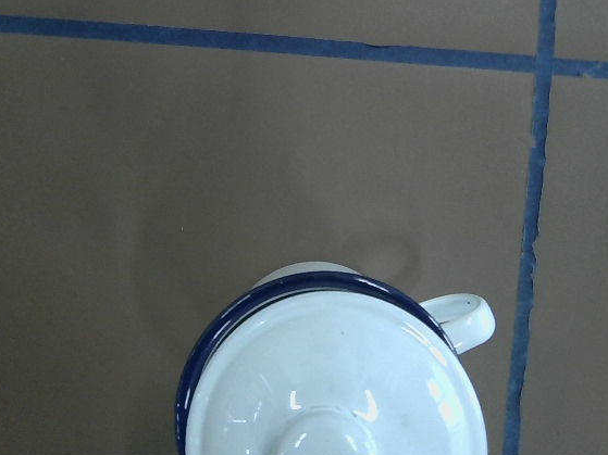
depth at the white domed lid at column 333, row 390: 6.3 inches
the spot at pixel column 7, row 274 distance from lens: 11.3 inches
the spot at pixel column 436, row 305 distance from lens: 9.6 inches
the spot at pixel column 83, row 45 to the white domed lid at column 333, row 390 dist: 9.4 inches
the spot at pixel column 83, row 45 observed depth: 11.1 inches
